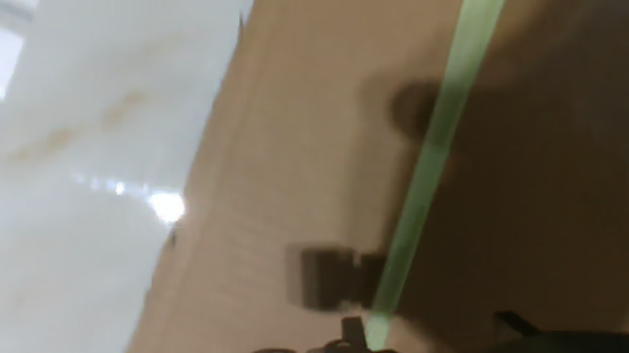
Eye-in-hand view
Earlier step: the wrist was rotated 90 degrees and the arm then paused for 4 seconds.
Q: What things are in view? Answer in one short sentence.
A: A brown cardboard sheet with a strip of green tape lies on a shiny pale surface, with shadows across it and dark gripper parts at the bottom edge.
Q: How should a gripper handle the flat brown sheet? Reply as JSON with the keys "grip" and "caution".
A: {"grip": "pinch it lightly by an edge", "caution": "avoid bending or crushing it"}
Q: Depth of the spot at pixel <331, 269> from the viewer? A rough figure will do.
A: Approx. 0.29 m
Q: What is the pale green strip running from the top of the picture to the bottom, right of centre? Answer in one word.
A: Tape
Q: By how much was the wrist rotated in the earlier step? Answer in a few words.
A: 90 degrees
